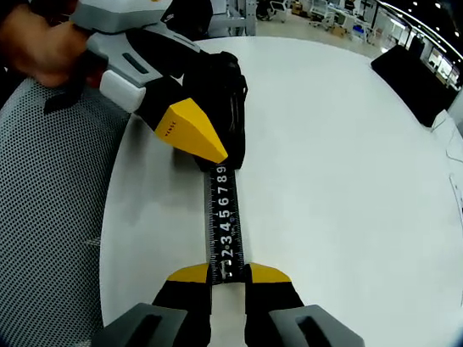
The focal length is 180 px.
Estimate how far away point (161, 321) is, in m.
0.045
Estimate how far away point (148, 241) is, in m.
0.139
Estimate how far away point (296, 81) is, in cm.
24.0
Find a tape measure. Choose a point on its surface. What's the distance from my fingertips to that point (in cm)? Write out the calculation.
Where the fingertips would meet: pixel (234, 256), depth ≈ 12.5 cm
Tape measure: pixel (225, 255), depth ≈ 10.9 cm
Forward = object depth - fingertip depth = 10.9 - 12.5 = -1.6 cm
Right of the fingertips ≈ -0.6 cm
Down from the fingertips ≈ -0.8 cm
Straight-line distance = sqrt(forward^2 + right^2 + down^2) = sqrt((-1.6)^2 + (-0.6)^2 + (-0.8)^2) = 1.9 cm
